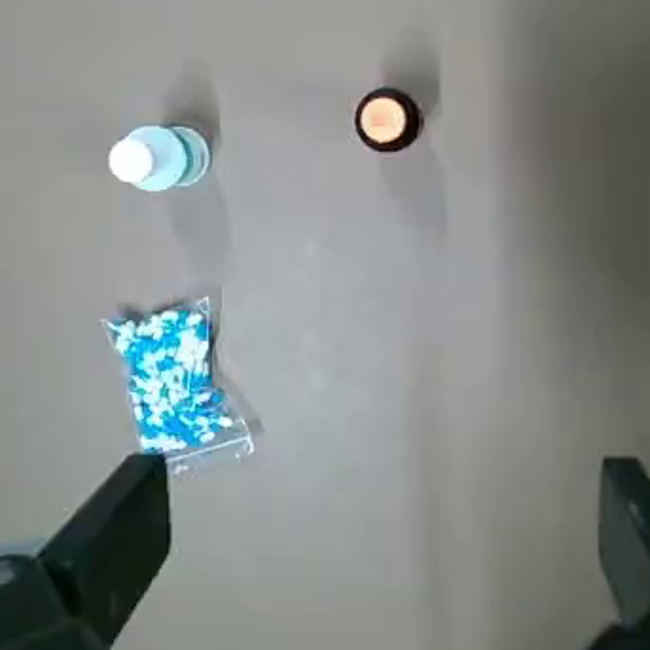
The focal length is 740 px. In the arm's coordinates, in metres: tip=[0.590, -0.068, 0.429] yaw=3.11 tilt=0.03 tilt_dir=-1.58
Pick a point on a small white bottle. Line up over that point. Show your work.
Small white bottle: pixel (156, 158)
Going straight down, the gripper lands at: (427, 239)
Gap right in the picture ~ -0.181 m
Gap up in the picture ~ 0.066 m
Picture right, in the arm's axes = (cos(yaw), sin(yaw)) = (cos(3.11), sin(3.11)) = (-1.000, 0.032)
Picture up, in the arm's axes = (-sin(yaw), cos(yaw)) = (-0.032, -1.000)
Move = gap right * picture right + gap up * picture up = -0.181 * (-1.000, 0.032) + 0.066 * (-0.032, -1.000) = (0.179, -0.072) m
Goal = tip + move = (0.590, -0.068) + (0.179, -0.072) = (0.769, -0.140) m
Distance to move = sqrt(0.179**2 + (-0.072)**2) = 0.193 m
Lined up before the move (within 0.02 m)? 0.193 >= 0.02, so no
